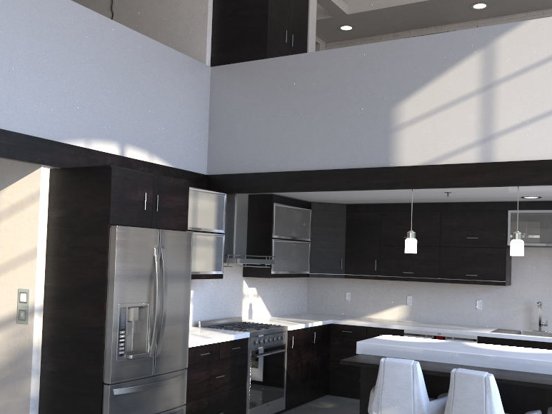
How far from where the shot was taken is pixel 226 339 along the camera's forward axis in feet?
18.0

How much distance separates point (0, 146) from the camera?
14.2ft

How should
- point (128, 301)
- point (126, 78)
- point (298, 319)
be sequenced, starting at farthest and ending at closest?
point (298, 319), point (126, 78), point (128, 301)

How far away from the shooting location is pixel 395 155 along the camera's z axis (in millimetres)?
5414

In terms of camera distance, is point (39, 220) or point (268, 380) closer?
point (39, 220)

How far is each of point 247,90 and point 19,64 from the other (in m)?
2.31

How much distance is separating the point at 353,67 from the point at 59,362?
11.4 feet

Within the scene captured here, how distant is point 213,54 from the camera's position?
6547 millimetres

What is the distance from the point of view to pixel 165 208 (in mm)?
4895

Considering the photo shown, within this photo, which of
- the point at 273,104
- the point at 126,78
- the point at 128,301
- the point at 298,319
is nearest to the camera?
the point at 128,301

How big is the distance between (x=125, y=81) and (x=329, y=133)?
6.01 feet

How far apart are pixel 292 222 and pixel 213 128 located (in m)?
1.50

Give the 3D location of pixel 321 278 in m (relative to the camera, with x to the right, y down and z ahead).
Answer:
(0.60, 0.94, 8.22)

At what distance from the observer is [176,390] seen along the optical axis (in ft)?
16.0

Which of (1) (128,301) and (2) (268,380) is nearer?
(1) (128,301)

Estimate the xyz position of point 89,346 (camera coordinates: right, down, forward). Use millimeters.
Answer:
(-1297, 972, 4382)

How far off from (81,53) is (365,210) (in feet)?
12.8

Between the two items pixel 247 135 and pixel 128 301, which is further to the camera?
pixel 247 135

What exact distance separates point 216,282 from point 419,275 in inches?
93.7

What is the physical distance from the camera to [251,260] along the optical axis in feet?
20.3

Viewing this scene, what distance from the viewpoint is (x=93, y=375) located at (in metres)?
4.34

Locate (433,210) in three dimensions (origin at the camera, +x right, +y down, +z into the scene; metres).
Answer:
(1.80, 0.04, 7.22)

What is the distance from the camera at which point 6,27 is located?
4423mm
